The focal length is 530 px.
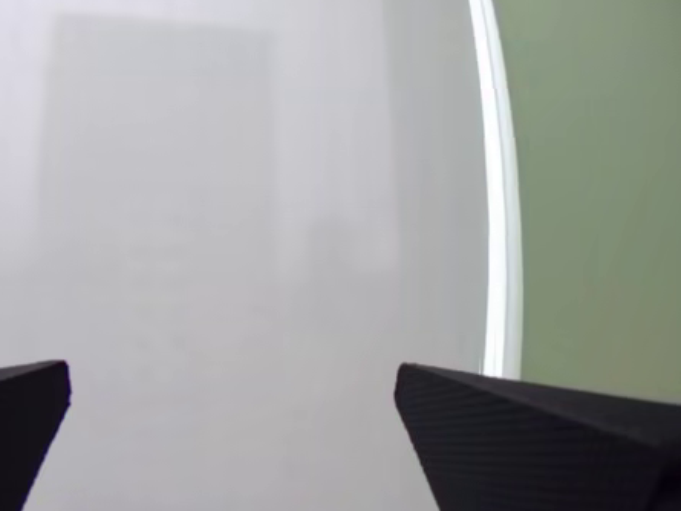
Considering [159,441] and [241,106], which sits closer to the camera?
[159,441]

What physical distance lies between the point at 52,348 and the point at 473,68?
1.849 feet

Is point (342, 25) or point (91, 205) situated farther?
point (342, 25)

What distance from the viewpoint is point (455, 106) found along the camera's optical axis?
1.963 feet

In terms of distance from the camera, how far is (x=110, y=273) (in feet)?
1.37

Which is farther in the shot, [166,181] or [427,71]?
[427,71]

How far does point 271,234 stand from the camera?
48.7cm

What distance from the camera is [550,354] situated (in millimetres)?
599

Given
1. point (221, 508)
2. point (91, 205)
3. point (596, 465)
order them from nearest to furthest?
point (596, 465)
point (91, 205)
point (221, 508)

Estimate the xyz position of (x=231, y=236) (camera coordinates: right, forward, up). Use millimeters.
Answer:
(-98, 469, 17)

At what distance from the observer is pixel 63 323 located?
0.40 metres

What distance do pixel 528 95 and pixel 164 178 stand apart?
1.481 ft

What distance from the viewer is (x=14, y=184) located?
38.0cm

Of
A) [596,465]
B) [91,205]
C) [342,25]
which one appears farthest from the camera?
[342,25]

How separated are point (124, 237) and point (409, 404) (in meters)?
0.38

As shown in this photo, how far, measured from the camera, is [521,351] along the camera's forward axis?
1.898 feet

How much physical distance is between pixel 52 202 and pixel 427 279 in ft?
1.27

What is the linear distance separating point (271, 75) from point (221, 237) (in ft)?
0.56

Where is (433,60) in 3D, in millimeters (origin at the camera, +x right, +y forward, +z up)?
(117, 588, 227)

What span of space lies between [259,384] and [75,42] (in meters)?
0.36

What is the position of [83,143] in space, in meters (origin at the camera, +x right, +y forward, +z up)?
(-0.220, 0.409, 0.099)

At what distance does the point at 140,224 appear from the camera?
43.1 cm

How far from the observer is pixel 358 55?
54.2 cm
